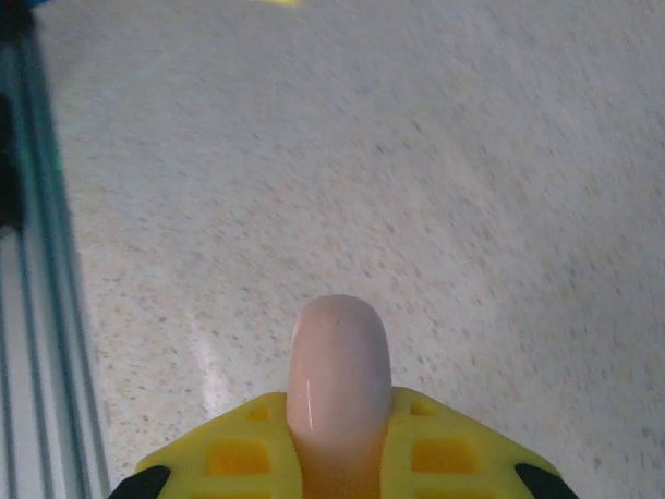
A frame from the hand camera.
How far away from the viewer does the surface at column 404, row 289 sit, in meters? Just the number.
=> 0.298
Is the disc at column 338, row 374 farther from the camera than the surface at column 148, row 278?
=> No
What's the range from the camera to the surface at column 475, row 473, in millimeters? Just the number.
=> 60
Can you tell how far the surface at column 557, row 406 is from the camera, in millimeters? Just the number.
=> 248
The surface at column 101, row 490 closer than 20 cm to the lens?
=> No
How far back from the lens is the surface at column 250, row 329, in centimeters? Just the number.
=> 31.5
